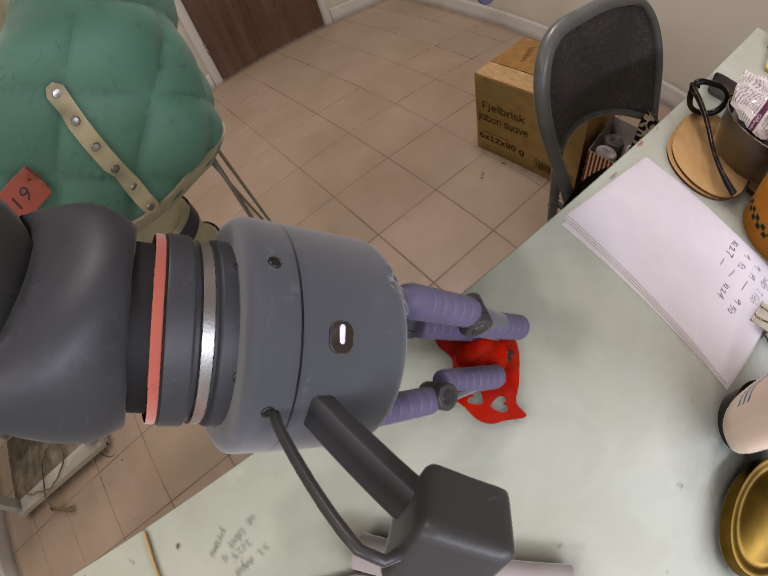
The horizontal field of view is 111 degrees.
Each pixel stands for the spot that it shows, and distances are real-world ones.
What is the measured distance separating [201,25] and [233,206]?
1.337m

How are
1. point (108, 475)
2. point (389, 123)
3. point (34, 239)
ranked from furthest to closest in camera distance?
point (389, 123), point (108, 475), point (34, 239)

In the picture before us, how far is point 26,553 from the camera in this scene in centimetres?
88.0

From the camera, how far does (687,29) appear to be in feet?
3.310

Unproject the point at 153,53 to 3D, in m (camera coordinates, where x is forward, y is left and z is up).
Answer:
(0.273, 0.208, 0.211)

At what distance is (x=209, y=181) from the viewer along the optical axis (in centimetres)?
160.8

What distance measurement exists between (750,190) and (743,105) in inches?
3.25

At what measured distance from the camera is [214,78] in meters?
2.083

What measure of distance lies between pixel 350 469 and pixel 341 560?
157 millimetres

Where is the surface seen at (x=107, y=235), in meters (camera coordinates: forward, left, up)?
(0.089, 0.074, 0.014)

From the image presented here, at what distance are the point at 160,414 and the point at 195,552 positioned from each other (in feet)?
0.661

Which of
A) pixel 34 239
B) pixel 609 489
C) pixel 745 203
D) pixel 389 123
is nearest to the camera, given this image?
pixel 34 239

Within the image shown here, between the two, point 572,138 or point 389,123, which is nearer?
point 572,138

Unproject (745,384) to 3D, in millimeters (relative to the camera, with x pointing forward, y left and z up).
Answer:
(175, -231, -62)

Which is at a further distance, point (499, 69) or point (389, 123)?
point (389, 123)

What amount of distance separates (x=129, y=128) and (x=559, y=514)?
44.9 centimetres

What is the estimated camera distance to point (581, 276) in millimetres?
261

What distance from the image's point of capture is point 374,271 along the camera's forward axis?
130 mm

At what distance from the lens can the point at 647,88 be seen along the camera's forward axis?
0.644 m

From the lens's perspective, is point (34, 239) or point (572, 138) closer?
point (34, 239)

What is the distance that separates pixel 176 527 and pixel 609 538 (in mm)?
288

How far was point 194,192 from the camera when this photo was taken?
5.236 ft

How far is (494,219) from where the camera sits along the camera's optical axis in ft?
3.939
